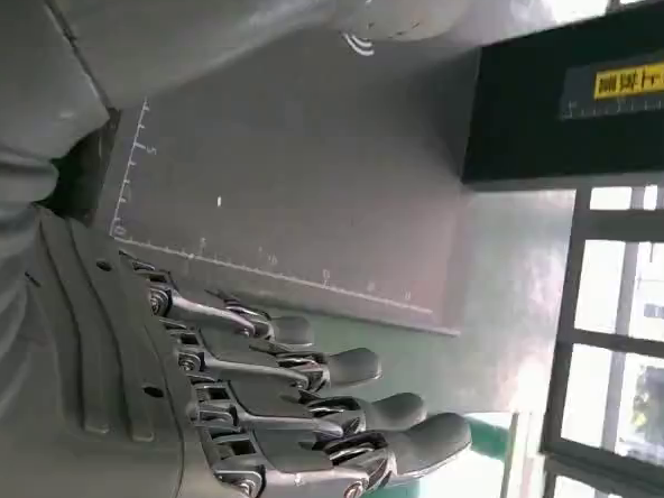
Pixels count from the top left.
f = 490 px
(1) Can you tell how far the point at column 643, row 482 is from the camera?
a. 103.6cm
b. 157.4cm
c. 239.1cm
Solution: b
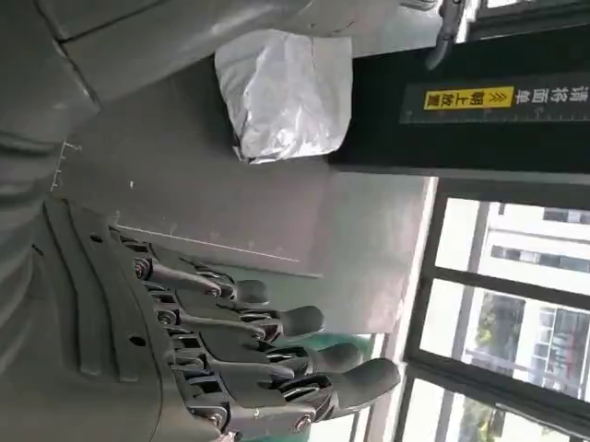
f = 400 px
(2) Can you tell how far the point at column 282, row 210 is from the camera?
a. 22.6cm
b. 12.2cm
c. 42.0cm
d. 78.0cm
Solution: c
